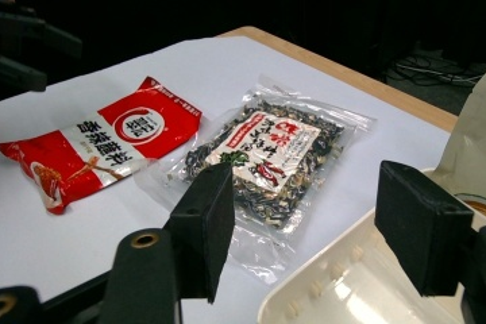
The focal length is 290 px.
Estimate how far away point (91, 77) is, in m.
0.521
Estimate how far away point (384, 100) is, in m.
0.479
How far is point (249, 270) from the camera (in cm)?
26.8
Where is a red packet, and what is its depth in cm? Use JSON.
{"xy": [77, 158], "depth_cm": 35.7}
